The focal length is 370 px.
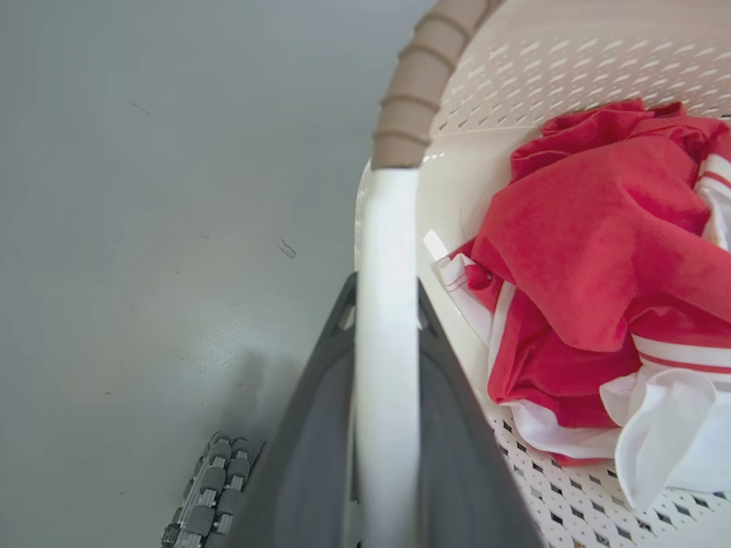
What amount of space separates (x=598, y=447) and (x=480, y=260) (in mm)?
103

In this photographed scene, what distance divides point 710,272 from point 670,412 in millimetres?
59

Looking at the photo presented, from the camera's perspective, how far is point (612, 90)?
16.5 centimetres

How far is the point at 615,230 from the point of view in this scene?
146mm

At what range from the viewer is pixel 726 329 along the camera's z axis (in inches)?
5.94

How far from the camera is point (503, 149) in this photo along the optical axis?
0.612 feet

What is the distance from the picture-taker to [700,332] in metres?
0.16

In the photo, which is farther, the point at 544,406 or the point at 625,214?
the point at 544,406

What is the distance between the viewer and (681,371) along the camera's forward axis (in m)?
0.15

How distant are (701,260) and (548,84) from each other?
9.6 cm

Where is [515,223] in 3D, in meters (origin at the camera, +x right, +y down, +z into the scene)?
(0.068, -0.023, 0.167)

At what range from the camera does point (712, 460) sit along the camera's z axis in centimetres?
15.2

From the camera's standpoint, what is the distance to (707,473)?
15.4cm

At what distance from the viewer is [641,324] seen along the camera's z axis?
171 mm

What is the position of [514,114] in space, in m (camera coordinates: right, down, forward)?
(0.069, -0.075, 0.169)

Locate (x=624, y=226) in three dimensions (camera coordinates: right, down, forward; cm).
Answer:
(10.4, -1.9, 14.5)

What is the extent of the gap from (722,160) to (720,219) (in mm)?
29

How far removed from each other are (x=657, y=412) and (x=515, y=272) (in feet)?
0.27

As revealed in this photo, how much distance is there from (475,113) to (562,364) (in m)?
0.13
